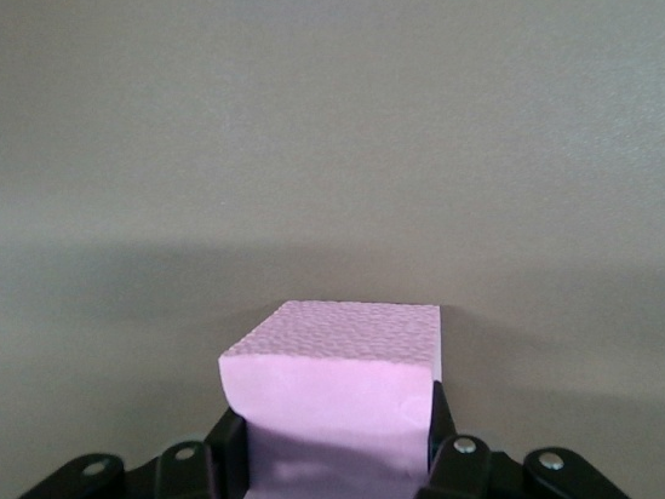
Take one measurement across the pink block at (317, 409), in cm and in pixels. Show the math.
True span ≈ 5.1 cm
Edge pixels: (234, 409), (430, 409)
Span in the image = 430 - 234 = 196 px
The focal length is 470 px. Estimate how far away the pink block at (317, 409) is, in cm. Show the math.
Distance = focal length × true span / span in the image = 470 × 5.1 / 196 = 12.2 cm
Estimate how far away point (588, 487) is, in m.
0.097
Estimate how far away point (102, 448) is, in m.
0.208
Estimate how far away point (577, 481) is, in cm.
9.9
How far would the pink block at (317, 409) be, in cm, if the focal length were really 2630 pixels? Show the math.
Distance = focal length × true span / span in the image = 2630 × 5.1 / 196 = 68.4 cm
